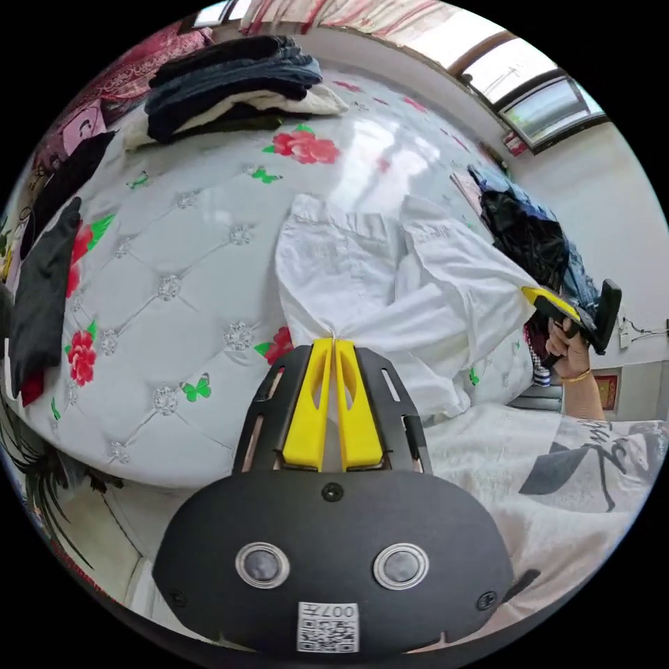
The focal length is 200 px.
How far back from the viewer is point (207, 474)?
17.9cm

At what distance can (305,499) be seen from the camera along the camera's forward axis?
0.04 meters

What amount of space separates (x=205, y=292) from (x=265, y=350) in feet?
0.37

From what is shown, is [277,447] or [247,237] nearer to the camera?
[277,447]

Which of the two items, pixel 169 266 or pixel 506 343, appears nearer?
pixel 169 266

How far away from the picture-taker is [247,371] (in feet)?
0.73

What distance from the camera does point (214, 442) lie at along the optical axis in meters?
0.19

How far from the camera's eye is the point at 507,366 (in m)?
0.44

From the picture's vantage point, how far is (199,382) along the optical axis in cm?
19.9

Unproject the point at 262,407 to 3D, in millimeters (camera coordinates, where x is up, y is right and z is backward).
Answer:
(-28, -32, -76)

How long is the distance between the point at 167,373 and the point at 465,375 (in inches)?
19.95

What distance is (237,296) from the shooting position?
0.23 meters

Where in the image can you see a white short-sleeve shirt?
(389, 279)

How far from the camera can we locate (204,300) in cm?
21.2

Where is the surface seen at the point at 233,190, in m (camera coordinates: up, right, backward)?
(0.242, -0.170, -0.233)

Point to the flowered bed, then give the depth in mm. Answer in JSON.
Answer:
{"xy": [175, 265], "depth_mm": 199}

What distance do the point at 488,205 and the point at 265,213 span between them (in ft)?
2.55

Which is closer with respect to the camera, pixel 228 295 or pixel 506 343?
pixel 228 295

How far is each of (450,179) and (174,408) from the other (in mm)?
919
